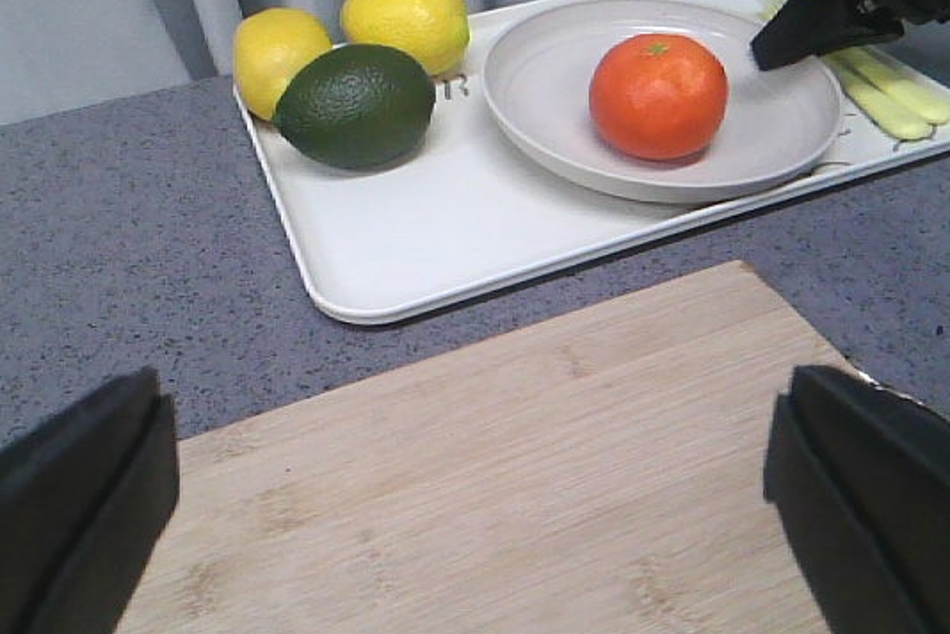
the tray located at (440,230) depth value: 437 millimetres
vertical fingertip jog to the wooden cutting board located at (527,506) in wrist frame: down: 122 millimetres
sideways offset of the orange located at (657,91) from fingertips: right: 96 millimetres
sideways offset of the wooden cutting board located at (527,506) from fingertips: right: 22 millimetres
the wooden cutting board located at (527,506) along-axis offset from fingertips: 148 millimetres
the tray located at (440,230) L/R of the gripper: left
measured depth of the orange located at (657,91): 431 millimetres
